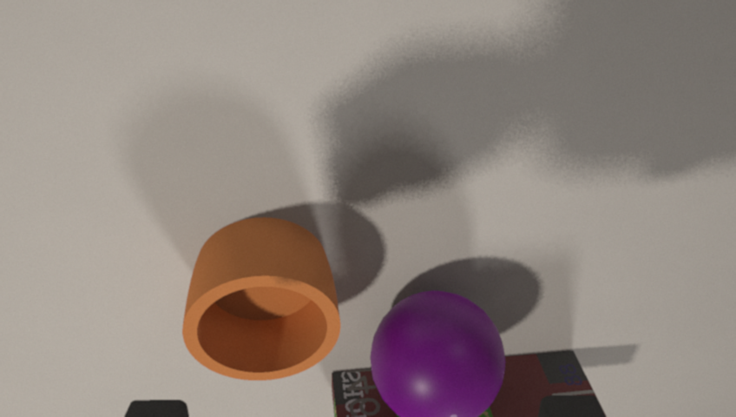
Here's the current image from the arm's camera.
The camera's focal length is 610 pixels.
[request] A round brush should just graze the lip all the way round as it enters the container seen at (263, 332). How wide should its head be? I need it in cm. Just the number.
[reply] 3.3
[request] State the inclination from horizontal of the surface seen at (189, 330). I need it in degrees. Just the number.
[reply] 0
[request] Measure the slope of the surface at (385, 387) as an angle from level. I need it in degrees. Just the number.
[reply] 63
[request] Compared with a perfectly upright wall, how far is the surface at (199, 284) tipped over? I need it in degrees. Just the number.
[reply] 1
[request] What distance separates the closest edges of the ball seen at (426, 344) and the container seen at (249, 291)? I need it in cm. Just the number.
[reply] 1.5
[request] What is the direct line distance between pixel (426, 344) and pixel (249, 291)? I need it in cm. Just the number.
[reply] 5.2
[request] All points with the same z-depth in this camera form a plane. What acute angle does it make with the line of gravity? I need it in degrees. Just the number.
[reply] 51
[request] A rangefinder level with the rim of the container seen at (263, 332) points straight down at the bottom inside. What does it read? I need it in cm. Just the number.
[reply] 1.8
